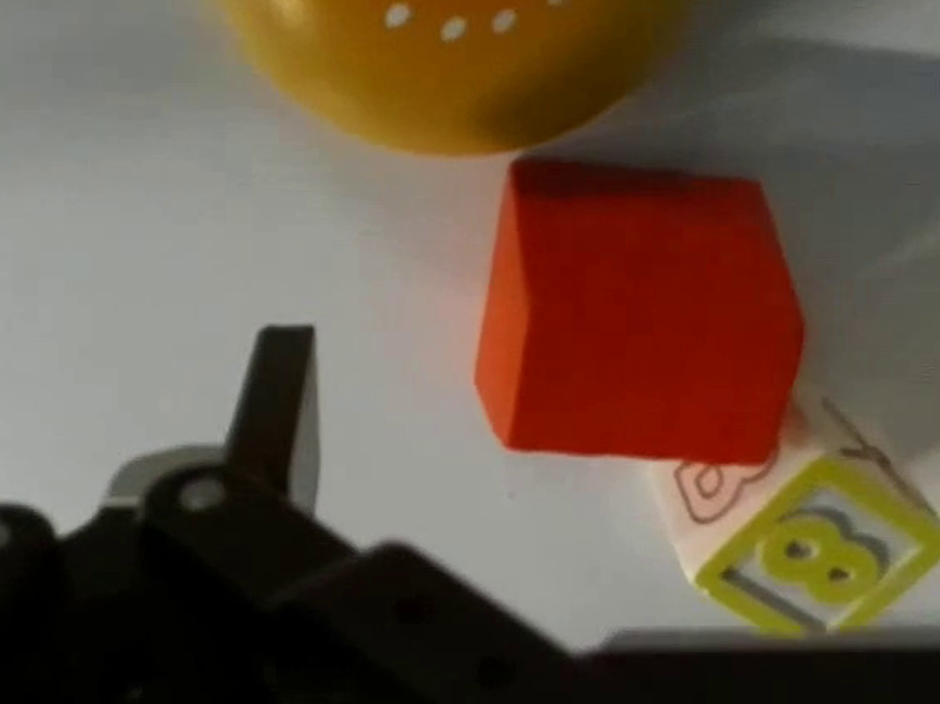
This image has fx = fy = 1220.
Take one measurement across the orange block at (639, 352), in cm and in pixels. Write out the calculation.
Real size ≈ 4.5 cm
Endpoints: (630, 457), (655, 170)
Size in the image = √((655 − 630)² + (457 − 170)²) = 288 px
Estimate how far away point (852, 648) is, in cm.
9.7
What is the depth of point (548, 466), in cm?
22.0
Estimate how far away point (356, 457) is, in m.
0.216
